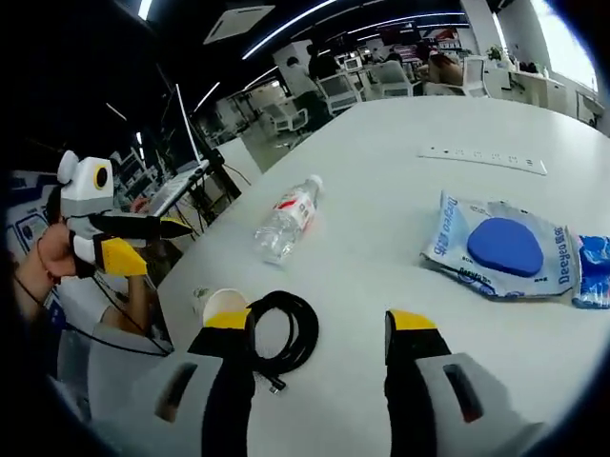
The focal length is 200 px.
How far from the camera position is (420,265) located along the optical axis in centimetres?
20.6

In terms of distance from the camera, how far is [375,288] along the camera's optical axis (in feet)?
0.690

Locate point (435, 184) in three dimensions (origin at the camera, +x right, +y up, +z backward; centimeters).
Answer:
(19.9, 6.4, -28.6)

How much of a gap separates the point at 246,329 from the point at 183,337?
0.304 m

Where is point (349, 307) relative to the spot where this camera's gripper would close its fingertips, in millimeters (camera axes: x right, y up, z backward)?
(27, -39, -79)

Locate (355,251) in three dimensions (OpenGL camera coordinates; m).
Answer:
(0.054, -0.039, -0.261)

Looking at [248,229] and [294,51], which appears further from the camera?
[294,51]

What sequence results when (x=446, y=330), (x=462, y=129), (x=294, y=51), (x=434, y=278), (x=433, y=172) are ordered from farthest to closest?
(x=294, y=51), (x=462, y=129), (x=433, y=172), (x=434, y=278), (x=446, y=330)

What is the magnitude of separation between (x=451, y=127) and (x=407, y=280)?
0.457 meters

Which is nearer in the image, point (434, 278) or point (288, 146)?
point (434, 278)

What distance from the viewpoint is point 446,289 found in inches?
6.69

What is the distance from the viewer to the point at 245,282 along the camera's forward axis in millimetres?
299

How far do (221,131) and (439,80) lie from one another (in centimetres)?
499.8

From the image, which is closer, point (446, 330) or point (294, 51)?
point (446, 330)

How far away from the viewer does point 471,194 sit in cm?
23.7

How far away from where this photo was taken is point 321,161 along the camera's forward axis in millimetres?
514

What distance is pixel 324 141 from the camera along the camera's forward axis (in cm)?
63.0

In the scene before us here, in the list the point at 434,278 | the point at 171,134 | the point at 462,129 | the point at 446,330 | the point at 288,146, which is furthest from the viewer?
the point at 288,146

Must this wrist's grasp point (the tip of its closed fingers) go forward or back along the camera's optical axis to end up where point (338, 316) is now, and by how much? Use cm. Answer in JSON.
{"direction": "forward", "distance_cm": 7.6}

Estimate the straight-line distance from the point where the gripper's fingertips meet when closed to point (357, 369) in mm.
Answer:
93

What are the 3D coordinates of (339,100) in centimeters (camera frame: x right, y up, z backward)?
(34.9, 170.3, -242.2)

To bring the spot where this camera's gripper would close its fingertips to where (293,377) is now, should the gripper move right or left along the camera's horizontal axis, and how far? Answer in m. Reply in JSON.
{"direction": "left", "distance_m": 0.034}

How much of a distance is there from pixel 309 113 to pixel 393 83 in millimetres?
1447

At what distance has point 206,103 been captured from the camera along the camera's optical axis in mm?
3997

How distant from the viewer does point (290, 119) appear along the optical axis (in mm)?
2762

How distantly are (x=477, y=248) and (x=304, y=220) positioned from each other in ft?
0.830

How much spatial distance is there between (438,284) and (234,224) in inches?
17.10
